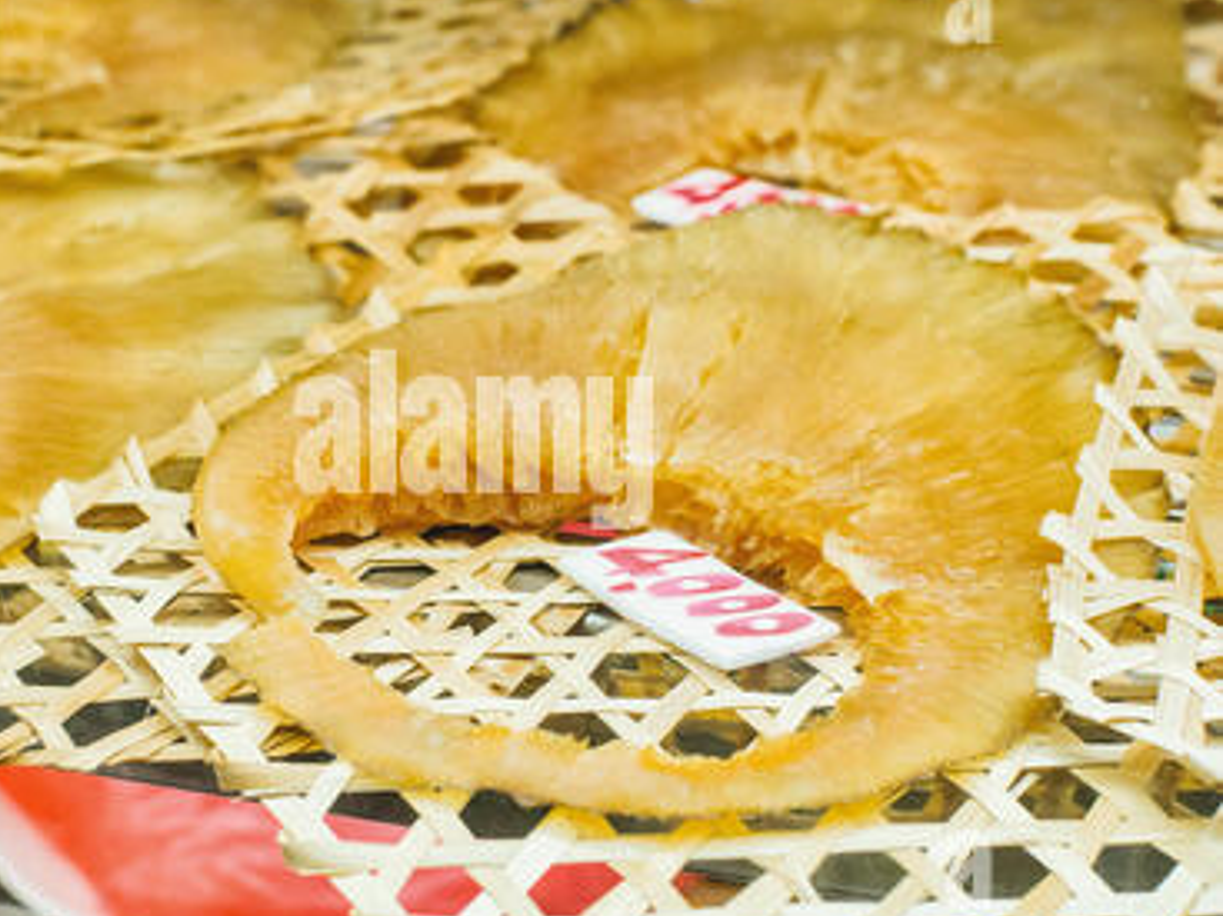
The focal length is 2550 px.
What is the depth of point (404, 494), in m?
0.661
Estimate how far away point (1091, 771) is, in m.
0.573
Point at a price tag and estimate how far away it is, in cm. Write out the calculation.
Position in the image: (694, 601)
Opposite edges: (561, 557), (818, 644)
Apparent span = √((818 - 561)² + (644 - 557)²) = 271 px
Physical span ≈ 6.6 cm
Distance from the camera = focal length × physical span / apparent span = 2550 × 6.6 / 271 = 62.1 cm
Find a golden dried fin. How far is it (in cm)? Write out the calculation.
Position in the image: (744, 477)
Opposite edges: (231, 584), (1091, 424)
Apparent span = √((1091 - 231)² + (584 - 424)²) = 875 px
Physical span ≈ 22.6 cm
Distance from the camera = focal length × physical span / apparent span = 2550 × 22.6 / 875 = 65.9 cm
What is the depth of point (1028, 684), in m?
0.588
